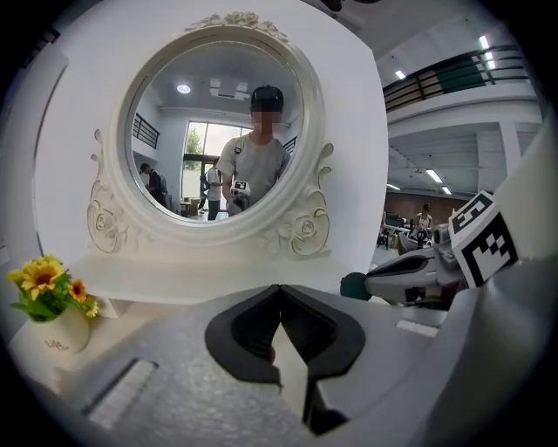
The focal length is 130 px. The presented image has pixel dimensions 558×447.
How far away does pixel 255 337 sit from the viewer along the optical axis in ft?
0.222

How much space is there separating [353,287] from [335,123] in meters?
0.432

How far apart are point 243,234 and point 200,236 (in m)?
0.091

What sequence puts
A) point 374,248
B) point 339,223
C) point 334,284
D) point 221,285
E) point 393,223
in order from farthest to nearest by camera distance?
point 393,223 > point 374,248 > point 339,223 > point 334,284 > point 221,285

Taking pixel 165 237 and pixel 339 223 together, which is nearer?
pixel 165 237

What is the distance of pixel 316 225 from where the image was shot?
0.344 meters

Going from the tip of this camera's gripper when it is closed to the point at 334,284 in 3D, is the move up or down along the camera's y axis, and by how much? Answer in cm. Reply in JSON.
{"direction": "down", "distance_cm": 8.2}

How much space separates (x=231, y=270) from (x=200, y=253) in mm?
80

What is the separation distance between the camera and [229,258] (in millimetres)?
296

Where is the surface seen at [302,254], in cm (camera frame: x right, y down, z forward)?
(6.6, 8.8, 34.7)

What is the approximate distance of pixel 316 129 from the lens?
0.277m

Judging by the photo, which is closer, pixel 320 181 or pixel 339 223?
pixel 320 181

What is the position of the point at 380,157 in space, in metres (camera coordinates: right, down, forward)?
(0.418, -0.264, 0.428)

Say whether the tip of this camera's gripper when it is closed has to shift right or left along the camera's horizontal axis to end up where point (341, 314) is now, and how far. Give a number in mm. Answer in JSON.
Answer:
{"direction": "right", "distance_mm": 25}

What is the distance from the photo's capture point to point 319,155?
29.5cm

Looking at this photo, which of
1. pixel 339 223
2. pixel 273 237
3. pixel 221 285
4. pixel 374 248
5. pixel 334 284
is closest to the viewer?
pixel 221 285

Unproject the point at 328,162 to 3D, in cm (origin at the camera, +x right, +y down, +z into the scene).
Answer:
(12.8, -15.3, 31.1)

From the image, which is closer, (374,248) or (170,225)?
(170,225)

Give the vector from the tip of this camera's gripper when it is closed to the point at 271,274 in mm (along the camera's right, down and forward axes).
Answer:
(-24, 65, 173)

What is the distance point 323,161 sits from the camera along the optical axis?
30.7cm

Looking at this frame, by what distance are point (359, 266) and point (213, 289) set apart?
1.843 ft

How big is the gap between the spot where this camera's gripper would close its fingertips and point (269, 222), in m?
0.190

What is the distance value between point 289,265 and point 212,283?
0.187 meters

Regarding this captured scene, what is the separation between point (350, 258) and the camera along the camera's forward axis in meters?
0.468

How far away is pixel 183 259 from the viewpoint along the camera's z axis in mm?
262

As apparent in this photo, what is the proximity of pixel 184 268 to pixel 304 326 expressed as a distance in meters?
0.292

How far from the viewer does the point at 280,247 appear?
0.326 meters
